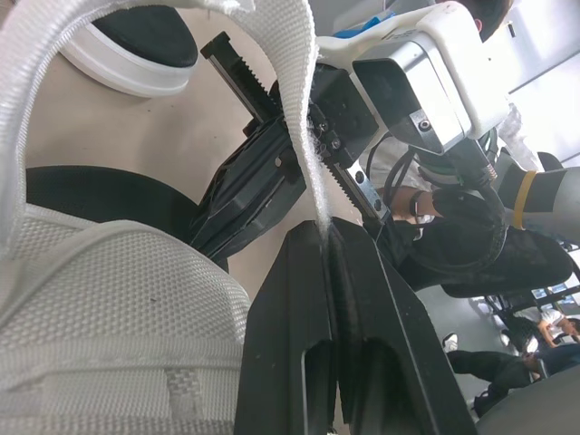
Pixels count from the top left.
Seen from the camera, of the spot at pixel x=190, y=377 and the spot at pixel x=55, y=188 the further one is the spot at pixel x=55, y=188.
Seen from the camera, of the spot at pixel x=103, y=323 and the spot at pixel x=90, y=206 the further one is the spot at pixel x=90, y=206.
The distance between the lens and the spot at pixel x=301, y=71 is 8.0cm.
In camera coordinates, the spot at pixel x=116, y=302 has a depth of 8.2cm.
The camera is separated from the spot at pixel x=6, y=124 by 6.5cm.
